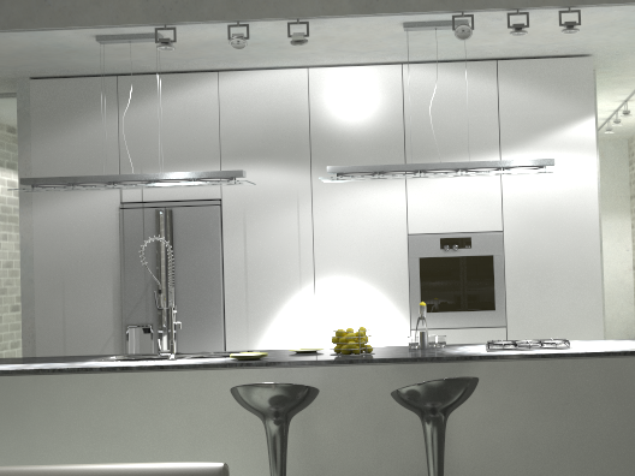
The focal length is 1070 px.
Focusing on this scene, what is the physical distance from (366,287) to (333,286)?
0.24m

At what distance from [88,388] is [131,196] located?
228 centimetres

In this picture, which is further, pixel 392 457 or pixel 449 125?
pixel 449 125

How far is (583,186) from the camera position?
7.64m

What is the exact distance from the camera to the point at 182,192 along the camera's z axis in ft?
26.4

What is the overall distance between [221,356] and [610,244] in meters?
7.63

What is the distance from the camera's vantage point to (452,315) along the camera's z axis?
7.74 m

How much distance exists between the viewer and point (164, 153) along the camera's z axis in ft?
26.5

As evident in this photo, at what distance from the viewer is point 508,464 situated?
5803 mm

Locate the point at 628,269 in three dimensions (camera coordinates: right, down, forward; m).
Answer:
(3.90, 0.40, 13.10)

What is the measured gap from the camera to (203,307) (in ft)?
26.2

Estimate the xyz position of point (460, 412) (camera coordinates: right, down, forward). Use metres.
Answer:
(0.79, 0.97, 5.85)

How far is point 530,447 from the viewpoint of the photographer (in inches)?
228

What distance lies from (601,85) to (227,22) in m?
3.94

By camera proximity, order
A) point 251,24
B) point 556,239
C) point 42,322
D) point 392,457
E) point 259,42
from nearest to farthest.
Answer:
point 392,457
point 251,24
point 259,42
point 556,239
point 42,322

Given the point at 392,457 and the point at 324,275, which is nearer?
the point at 392,457

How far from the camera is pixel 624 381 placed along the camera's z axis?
5726 mm

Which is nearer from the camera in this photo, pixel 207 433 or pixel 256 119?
pixel 207 433

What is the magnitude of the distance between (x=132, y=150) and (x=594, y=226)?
346 cm

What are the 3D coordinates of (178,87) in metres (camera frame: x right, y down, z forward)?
(-1.03, -1.12, 8.08)

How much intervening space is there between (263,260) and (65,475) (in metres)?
3.65

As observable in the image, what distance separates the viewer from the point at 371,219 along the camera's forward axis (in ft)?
25.8

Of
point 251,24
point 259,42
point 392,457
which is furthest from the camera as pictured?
point 259,42
